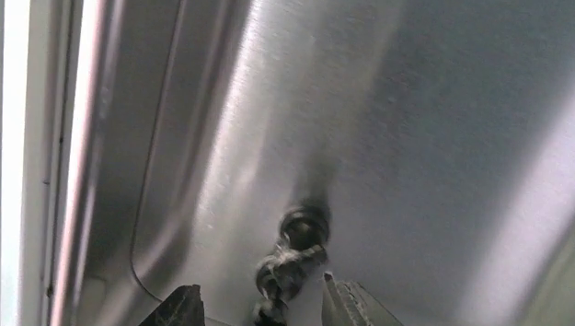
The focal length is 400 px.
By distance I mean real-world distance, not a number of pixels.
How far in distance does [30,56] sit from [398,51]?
125 mm

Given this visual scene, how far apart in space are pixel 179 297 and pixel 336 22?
0.089 meters

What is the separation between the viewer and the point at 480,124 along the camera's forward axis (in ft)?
0.413

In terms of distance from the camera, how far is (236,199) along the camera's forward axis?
0.141 meters

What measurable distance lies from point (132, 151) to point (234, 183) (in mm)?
36

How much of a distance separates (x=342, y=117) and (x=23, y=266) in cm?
14.9

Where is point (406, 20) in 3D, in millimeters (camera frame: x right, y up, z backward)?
(35, 42, -119)

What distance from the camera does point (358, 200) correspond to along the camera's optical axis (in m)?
0.137

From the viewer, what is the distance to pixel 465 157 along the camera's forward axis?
0.129 metres

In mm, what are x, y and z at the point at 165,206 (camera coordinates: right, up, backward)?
(-46, -16, -144)

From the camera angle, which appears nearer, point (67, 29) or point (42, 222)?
point (67, 29)

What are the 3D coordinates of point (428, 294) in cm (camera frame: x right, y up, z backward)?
(5.1, -4.8, -14.7)

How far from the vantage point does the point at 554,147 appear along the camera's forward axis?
127 mm

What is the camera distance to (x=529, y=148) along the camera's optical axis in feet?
0.418

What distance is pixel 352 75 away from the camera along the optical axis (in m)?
0.125

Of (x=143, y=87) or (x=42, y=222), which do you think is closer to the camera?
(x=143, y=87)

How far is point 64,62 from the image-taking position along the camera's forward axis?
0.441ft

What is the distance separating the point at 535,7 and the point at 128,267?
16.1 centimetres

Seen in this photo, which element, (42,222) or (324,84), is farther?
(42,222)

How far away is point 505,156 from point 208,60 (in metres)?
0.099

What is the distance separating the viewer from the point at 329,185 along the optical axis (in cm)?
13.6
